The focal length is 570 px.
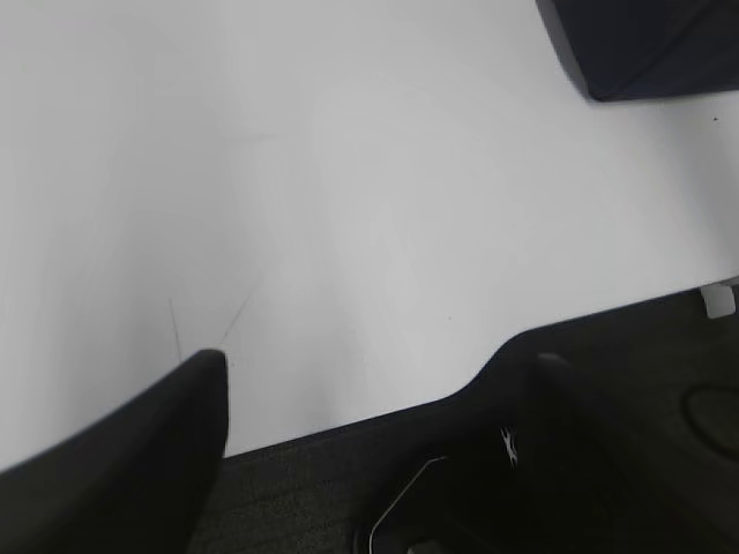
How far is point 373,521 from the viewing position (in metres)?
0.920

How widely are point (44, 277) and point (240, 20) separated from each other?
0.660 feet

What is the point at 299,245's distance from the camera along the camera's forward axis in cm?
33.4

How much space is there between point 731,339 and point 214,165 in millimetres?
1123

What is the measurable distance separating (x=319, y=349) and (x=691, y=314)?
1.038m

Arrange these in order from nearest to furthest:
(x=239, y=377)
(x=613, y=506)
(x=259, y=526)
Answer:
1. (x=613, y=506)
2. (x=239, y=377)
3. (x=259, y=526)

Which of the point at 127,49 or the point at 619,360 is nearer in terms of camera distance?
the point at 127,49

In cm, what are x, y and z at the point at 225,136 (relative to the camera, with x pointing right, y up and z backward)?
(-8.9, 7.5, -35.1)

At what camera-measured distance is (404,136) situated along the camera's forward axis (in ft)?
1.179

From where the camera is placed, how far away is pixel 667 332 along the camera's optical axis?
110.6 centimetres

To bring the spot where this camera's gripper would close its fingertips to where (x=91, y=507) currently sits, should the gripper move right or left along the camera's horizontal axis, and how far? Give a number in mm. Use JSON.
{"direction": "left", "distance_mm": 34}

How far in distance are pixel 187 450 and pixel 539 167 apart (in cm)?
30.9

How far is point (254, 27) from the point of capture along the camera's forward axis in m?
0.375

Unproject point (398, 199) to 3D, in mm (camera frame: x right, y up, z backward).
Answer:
(18, 36, -347)

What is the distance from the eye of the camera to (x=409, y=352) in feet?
1.051

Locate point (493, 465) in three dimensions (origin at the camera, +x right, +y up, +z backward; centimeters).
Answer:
(20.5, -34.3, -94.5)

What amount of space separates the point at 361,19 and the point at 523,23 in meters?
0.110

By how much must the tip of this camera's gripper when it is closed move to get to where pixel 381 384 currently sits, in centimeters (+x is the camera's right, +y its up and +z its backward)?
(0.4, -3.8, -19.3)

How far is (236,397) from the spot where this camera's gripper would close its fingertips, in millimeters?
206

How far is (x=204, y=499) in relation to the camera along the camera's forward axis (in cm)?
10.9

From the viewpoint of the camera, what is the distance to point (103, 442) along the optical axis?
0.080m

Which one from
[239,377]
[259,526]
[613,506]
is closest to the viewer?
[613,506]

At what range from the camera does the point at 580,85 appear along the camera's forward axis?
1.241 feet

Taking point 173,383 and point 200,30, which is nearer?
point 173,383

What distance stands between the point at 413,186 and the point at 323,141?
0.063 metres

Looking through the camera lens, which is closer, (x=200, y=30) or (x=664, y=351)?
(x=200, y=30)

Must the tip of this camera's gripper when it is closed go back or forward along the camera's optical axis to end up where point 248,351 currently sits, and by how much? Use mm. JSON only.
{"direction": "forward", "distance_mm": 194}
